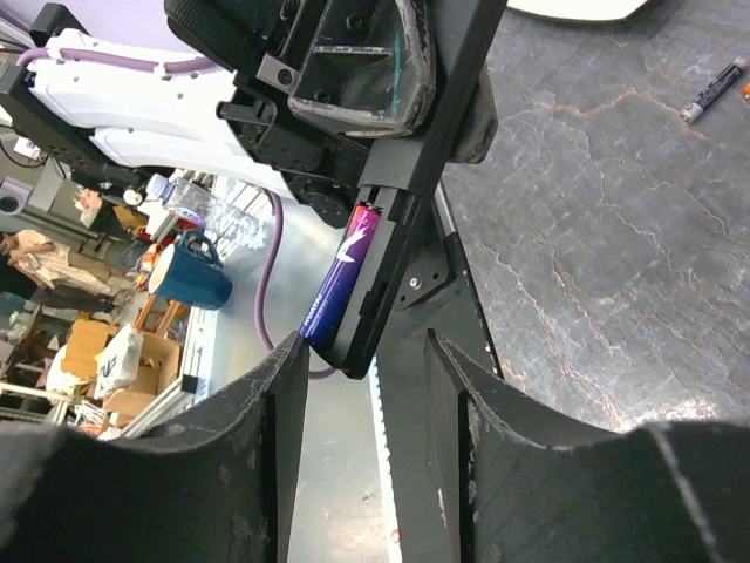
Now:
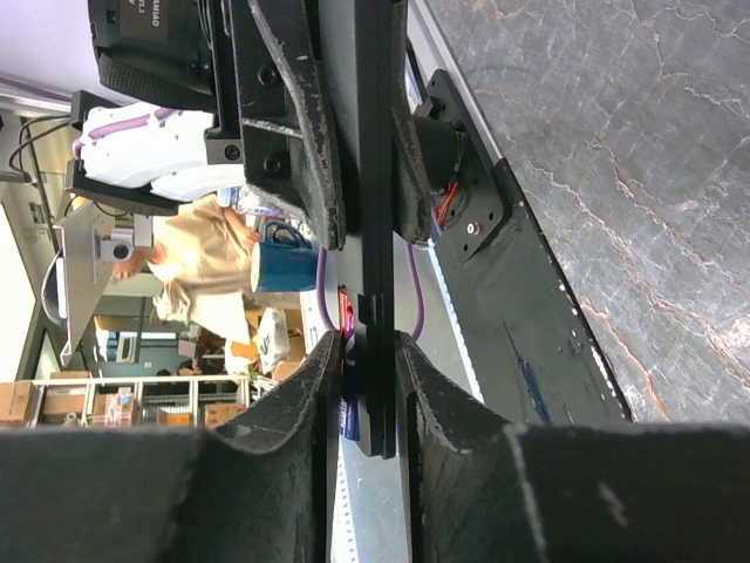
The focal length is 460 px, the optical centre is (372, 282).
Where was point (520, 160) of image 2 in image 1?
[472, 237]
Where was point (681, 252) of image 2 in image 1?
[595, 336]
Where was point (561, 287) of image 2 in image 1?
[487, 348]
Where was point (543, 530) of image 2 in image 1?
on the gripper
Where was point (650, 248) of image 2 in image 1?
[571, 328]
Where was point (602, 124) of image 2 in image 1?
[549, 226]
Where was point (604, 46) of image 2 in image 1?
[561, 169]
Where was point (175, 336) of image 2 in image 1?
out of view
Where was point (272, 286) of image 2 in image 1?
[171, 293]
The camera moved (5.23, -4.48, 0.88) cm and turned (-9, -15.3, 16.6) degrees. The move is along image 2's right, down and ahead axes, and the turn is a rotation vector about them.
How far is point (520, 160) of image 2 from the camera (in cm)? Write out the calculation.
In image 1: (472, 237)
Lens distortion: small
Without the rotation = (472, 237) rotated by (9, 15.3, -16.6) degrees = (585, 104)
Parallax in x = 585 - 520 = 65 px
Pixels from centre = 585 - 372 = 213 px
Depth = (focal length * move right - pixels from centre * move ahead) / parallax = (460 * 5.23 - 213 * 0.88) / 65 = (2405.8 - 187.44) / 65 = 2218.36 / 65 = 34.1 cm
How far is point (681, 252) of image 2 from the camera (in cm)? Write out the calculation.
In image 1: (595, 336)
Lens distortion: small
Without the rotation = (595, 336) rotated by (9, 15.3, -16.6) degrees = (771, 168)
Parallax in x = 771 - 681 = 90 px
Pixels from centre = 771 - 372 = 399 px
Depth = (focal length * move right - pixels from centre * move ahead) / parallax = (460 * 5.23 - 399 * 0.88) / 90 = (2405.8 - 351.12) / 90 = 2054.68 / 90 = 22.8 cm
